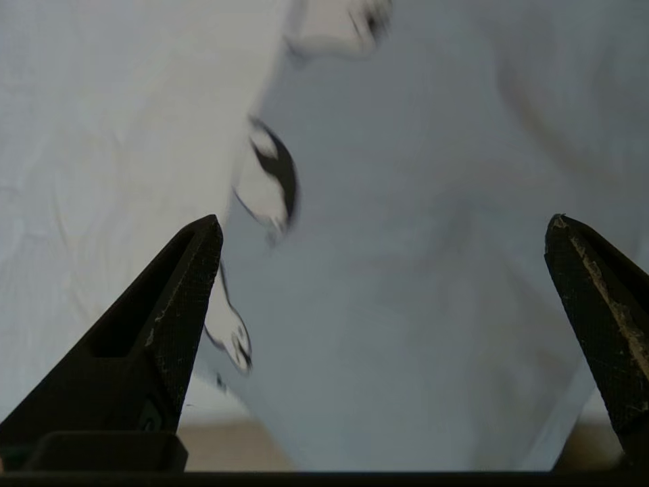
the spot at (199, 87) or the spot at (17, 384) nearer to camera The closer one is the spot at (199, 87).
Where along the depth axis is the spot at (170, 93), counting from the camera? The depth is 598 millimeters.
Give the depth of the spot at (13, 64) relative to the camera. It's roughly 834 millimeters from the lens.
Measure how far the spot at (44, 313) and the spot at (199, 87) are from each other. About 465 millimeters apart.
